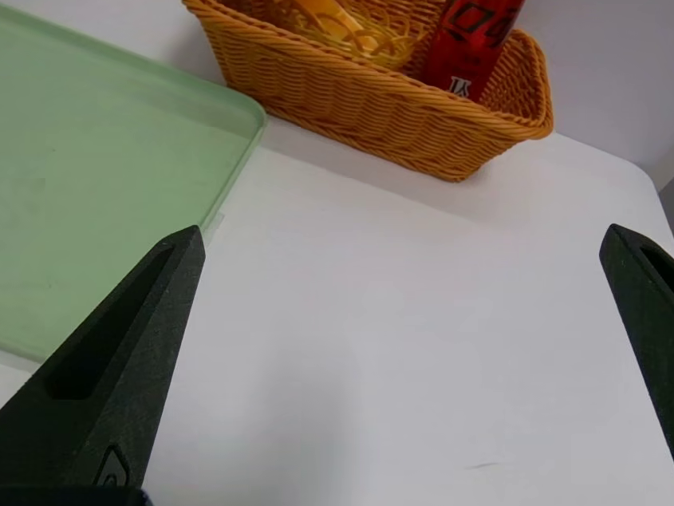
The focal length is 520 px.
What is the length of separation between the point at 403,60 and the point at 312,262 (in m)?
0.17

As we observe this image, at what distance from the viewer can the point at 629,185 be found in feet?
1.77

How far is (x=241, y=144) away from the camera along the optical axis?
40.5 centimetres

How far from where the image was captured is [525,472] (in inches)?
11.19

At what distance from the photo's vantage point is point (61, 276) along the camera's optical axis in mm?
290

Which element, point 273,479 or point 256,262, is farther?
point 256,262

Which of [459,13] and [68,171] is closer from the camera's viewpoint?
[68,171]

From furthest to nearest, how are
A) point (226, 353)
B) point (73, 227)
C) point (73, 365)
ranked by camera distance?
point (73, 227)
point (226, 353)
point (73, 365)

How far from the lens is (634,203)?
0.52m

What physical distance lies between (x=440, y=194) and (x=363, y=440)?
0.764 ft

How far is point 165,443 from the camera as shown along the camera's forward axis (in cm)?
24.7

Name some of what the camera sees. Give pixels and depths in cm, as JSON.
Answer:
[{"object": "pale green tray", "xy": [1, 172], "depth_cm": 32.6}, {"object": "red can", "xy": [476, 29], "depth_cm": 38.9}]

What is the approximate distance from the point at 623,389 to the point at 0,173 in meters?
0.43

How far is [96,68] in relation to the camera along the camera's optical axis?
0.42 m

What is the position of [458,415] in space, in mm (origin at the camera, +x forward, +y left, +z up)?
(298, -71, -95)

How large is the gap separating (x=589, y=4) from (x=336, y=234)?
1.119 ft

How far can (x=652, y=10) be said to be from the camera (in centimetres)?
47.1

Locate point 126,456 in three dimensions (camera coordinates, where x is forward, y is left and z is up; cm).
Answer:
(7.8, 3.2, -3.1)
